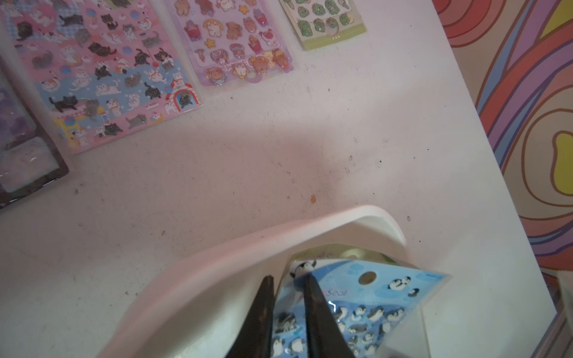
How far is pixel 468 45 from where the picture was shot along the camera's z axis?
338 millimetres

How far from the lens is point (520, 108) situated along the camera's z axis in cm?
31.3

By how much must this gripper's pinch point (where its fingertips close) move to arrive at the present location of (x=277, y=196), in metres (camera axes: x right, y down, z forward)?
(-0.009, -0.033, 0.091)

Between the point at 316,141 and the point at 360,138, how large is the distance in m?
0.057

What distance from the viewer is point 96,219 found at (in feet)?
0.464

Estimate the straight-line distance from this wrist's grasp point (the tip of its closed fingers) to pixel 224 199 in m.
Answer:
0.098

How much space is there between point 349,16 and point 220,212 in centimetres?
26.1

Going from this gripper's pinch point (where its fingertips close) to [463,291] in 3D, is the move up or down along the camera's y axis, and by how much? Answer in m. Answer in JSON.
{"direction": "down", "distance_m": 0.084}

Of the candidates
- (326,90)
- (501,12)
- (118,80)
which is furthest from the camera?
(501,12)

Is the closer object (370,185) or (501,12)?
(370,185)

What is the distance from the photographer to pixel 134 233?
0.147 metres

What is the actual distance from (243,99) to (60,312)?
7.58 inches

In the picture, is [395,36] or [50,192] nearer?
[50,192]

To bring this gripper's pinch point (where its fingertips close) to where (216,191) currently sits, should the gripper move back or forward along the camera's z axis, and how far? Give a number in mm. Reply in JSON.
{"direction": "forward", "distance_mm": 74}

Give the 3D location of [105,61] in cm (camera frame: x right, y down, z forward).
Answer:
(-14.1, -8.3, 15.5)

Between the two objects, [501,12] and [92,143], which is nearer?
[92,143]

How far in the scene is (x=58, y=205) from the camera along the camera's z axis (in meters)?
0.136

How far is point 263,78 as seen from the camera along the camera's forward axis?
7.74 inches

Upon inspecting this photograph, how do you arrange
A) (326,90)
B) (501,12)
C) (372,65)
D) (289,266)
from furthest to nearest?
(501,12), (372,65), (326,90), (289,266)

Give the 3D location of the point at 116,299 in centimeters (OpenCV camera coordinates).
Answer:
(-11.9, 8.1, 13.9)

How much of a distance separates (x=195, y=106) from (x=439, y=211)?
0.299 metres

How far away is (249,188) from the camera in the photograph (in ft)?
0.588

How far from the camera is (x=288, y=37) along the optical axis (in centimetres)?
21.2

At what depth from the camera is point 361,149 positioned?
22.5 cm

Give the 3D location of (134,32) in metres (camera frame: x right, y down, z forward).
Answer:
(-0.126, -0.111, 0.165)

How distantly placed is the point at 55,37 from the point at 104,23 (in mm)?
33

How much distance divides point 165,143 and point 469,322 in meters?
0.382
